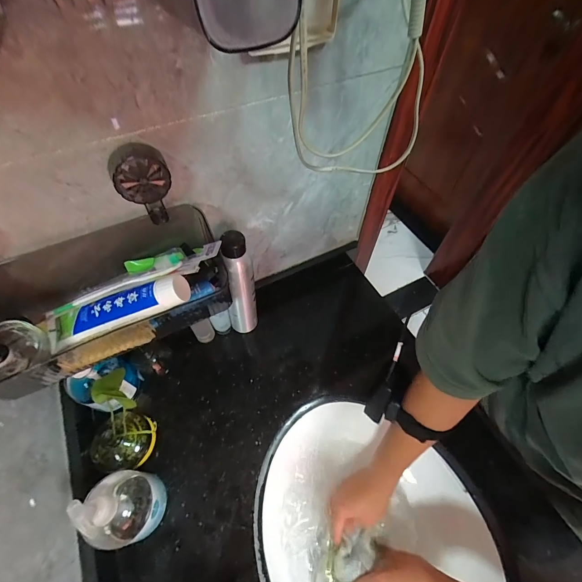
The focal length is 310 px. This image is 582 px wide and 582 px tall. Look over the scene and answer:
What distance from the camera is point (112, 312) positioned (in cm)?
34.2

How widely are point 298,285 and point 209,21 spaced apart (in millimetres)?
507

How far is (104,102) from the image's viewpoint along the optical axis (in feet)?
0.903

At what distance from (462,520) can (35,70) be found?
779 mm

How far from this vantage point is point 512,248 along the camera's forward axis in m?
0.240

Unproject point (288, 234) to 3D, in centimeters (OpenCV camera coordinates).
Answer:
(-0.4, -10.0, 54.4)

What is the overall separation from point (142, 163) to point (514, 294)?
0.362 meters

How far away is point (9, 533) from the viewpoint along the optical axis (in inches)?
11.90

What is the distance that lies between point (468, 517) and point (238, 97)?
0.699m

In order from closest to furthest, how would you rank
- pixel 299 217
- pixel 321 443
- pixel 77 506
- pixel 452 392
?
pixel 77 506 → pixel 452 392 → pixel 299 217 → pixel 321 443

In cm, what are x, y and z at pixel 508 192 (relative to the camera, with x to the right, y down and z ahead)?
(82.5, -37.4, 115.9)

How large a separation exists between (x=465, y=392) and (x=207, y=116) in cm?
43.9

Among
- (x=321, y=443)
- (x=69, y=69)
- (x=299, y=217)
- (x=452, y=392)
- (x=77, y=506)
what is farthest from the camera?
(x=321, y=443)

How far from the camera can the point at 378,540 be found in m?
0.501

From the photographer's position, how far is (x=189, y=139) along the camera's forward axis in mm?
336

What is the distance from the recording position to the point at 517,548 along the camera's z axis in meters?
0.463

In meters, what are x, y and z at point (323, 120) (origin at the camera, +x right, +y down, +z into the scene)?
(0.043, -0.229, 0.409)

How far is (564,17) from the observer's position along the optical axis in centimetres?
105.5

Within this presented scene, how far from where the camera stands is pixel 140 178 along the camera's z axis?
1.033 feet

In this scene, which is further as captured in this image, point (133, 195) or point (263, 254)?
point (263, 254)

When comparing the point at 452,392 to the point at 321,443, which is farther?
the point at 321,443

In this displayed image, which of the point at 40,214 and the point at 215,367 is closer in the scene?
the point at 40,214

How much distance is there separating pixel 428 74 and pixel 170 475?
0.709 metres
